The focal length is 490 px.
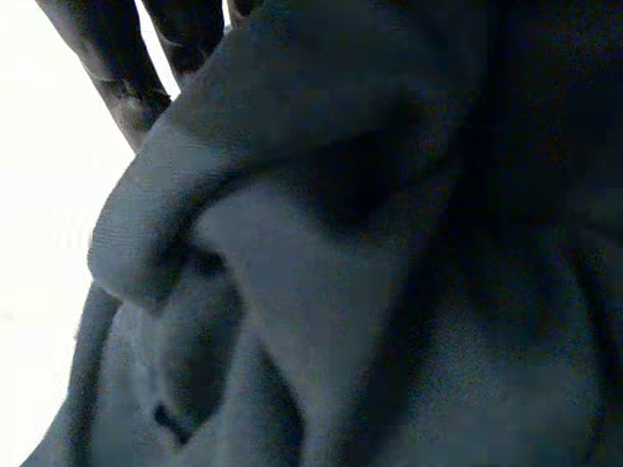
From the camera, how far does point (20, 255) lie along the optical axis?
408mm

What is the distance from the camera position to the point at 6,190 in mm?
406

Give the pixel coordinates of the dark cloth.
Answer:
(428, 303)

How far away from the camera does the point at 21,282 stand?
1.341 feet

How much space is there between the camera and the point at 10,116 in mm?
401

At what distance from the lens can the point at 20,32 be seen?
1.292 feet
